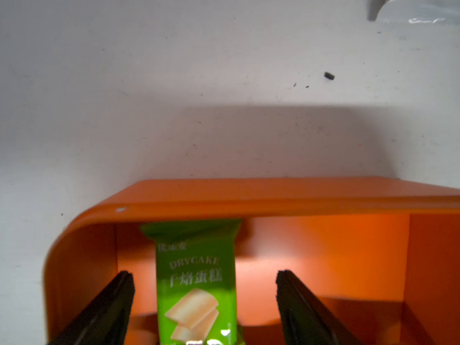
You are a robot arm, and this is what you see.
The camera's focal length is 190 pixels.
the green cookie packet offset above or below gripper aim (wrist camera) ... up: 0.9 cm
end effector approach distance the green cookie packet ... 1.0 cm
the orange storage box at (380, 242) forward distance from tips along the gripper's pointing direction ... 2.8 cm
